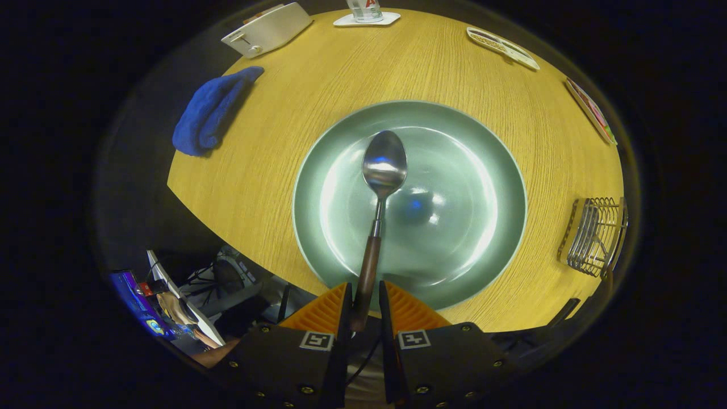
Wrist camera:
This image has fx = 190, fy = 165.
Please determine how far apart the point at <324, 166> and the point at <326, 203> are. [centimetres]
3.9
Give a pixel on a spoon, and its distance along the optical axis in centimetres. Don't guess: give "N/A" if it isn't shown.
<384, 165>, 15.3cm
What distance is the round grey-green plate from the camera at? [centimetres]
Don't guess: give "N/A" if it isn't shown.
15.2
Taking the point at <313, 307> as the closer one, how much farther is the point at <442, 115>? [centimetres]
4.0
